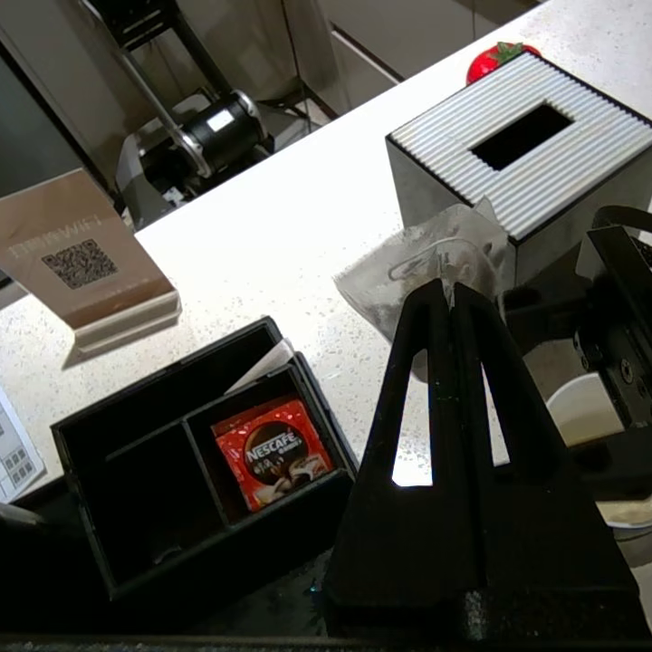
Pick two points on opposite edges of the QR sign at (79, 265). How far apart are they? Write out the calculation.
True span ≈ 4.6 cm
Endpoints: (55, 275), (106, 254)
Apparent span = sqrt((106 - 55)^2 + (275 - 254)^2) = 55 px
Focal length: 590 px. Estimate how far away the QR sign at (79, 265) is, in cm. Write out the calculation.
Distance from the camera = focal length * true span / apparent span = 590 * 4.6 / 55 = 49.3 cm
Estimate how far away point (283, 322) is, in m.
0.52
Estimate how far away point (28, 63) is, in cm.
142.0
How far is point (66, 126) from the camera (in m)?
1.56
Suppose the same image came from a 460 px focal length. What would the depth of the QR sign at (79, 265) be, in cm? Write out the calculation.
Distance from the camera = focal length * true span / apparent span = 460 * 4.6 / 55 = 38.5 cm
